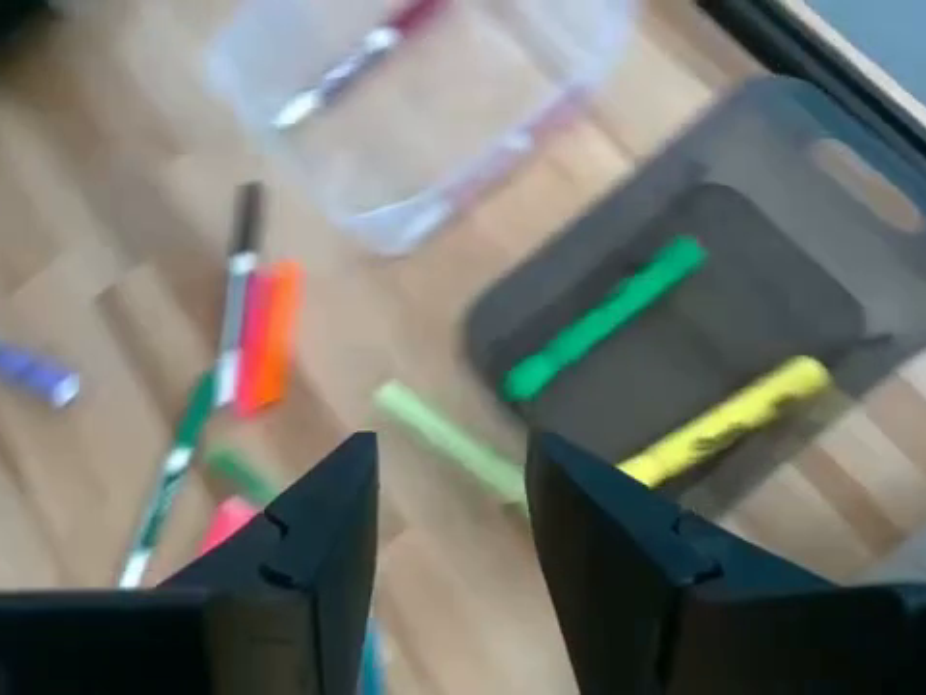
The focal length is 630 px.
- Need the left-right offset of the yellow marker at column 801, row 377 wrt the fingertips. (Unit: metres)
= right 0.184
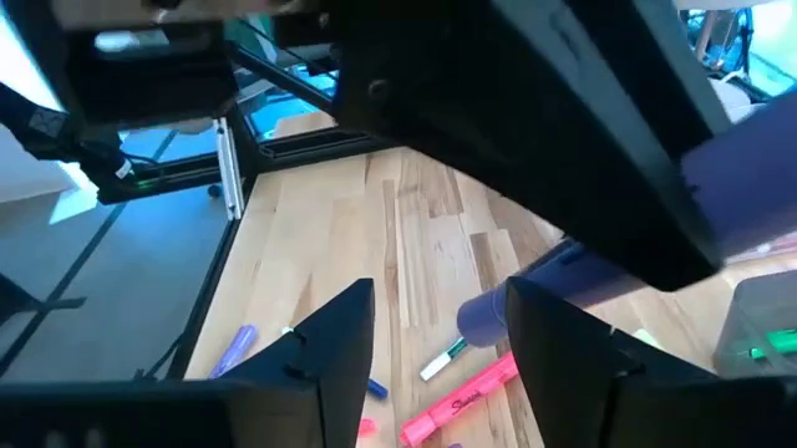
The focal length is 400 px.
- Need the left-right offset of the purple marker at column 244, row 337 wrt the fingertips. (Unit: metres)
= left 0.179
